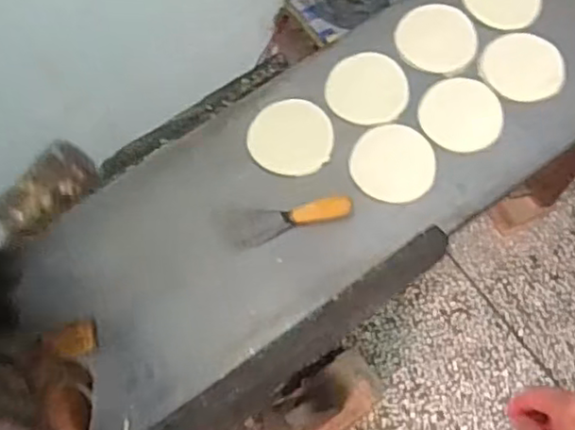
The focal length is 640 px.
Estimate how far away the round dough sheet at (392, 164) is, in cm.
90.1
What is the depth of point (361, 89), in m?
0.915
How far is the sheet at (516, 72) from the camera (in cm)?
94.2
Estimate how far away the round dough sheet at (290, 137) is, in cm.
90.3
